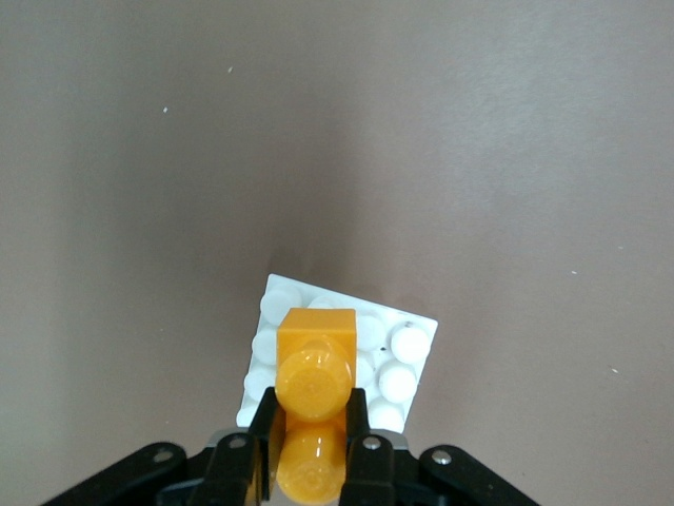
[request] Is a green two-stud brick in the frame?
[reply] no
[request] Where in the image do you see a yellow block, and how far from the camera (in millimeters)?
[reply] (x=313, y=369), 139 millimeters
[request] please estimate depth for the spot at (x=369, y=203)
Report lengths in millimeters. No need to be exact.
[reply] 285
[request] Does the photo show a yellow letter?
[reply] no
